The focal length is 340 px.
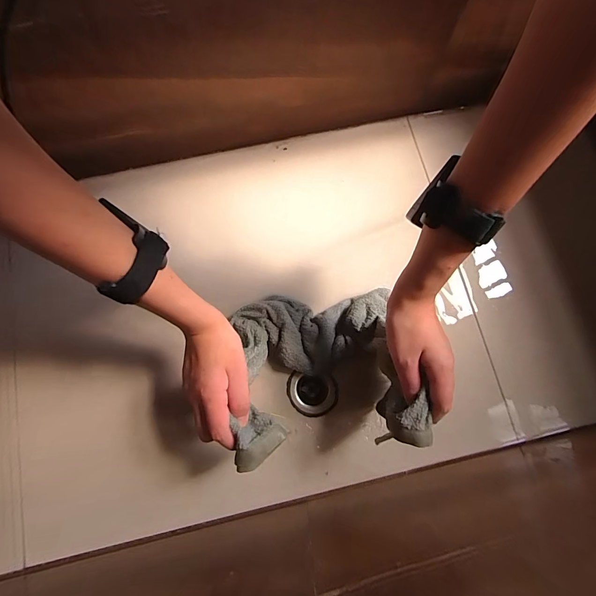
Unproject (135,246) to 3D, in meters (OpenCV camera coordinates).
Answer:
(-0.127, -0.040, 0.265)

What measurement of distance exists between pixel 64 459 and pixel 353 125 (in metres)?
0.598

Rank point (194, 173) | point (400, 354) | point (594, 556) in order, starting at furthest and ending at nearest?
point (194, 173)
point (400, 354)
point (594, 556)

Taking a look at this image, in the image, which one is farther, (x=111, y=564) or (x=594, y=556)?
(x=111, y=564)

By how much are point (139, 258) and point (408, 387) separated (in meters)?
0.258

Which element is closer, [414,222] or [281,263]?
[414,222]

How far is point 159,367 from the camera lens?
0.438 m

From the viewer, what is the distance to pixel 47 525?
403 millimetres

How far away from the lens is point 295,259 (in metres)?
0.468

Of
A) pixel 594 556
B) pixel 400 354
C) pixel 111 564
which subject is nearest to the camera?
pixel 594 556

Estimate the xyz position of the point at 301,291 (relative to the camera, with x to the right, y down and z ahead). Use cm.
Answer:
(0.4, -0.8, 45.3)

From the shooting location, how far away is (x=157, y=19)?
0.311m

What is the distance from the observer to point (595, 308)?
1.653ft

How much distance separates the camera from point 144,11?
304 millimetres

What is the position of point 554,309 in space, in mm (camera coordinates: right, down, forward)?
(345, 15, 458)

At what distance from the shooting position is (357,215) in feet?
1.571

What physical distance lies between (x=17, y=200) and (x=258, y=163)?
348 mm

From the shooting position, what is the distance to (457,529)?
10.66 inches

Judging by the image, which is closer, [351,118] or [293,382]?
[293,382]

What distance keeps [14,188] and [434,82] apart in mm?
502

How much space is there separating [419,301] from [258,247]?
0.251 m

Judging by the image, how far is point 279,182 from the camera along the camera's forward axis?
495 millimetres

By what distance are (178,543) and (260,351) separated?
0.239m
